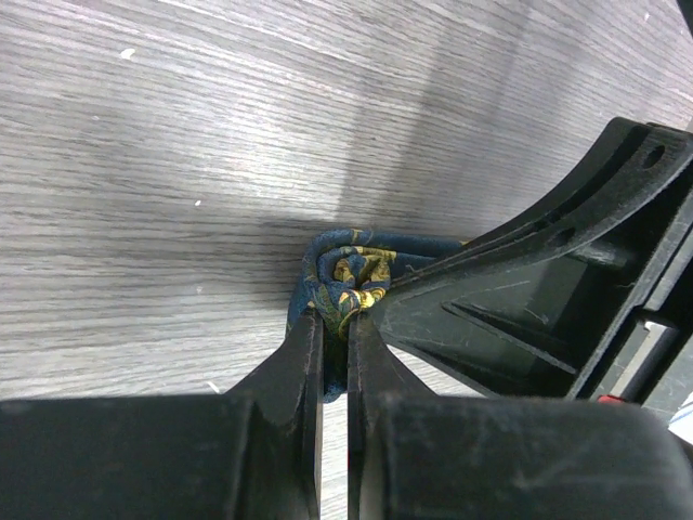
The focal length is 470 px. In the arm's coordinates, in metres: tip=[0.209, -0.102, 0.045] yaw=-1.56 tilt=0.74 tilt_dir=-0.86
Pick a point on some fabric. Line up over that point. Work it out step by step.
Fabric: at (355, 259)
Where the gripper would land: (287, 284)
Error right in the image ≈ 0.018 m
Error up in the image ≈ 0.012 m
Image right, in the arm's axes = (cos(yaw), sin(yaw)) = (cos(-1.56), sin(-1.56)) = (0.011, -1.000)
Image up, in the arm's axes = (-sin(yaw), cos(yaw)) = (1.000, 0.011)
Move = error right × image right + error up × image up = 0.018 × (0.011, -1.000) + 0.012 × (1.000, 0.011) = (0.012, -0.018) m
Target = tip + move = (0.209, -0.102) + (0.012, -0.018) = (0.221, -0.120) m
Length of the move = √(0.012² + (-0.018)²) = 0.022 m
Lined up to begin with (within 0.02 m)? 0.022 ≥ 0.02, so no
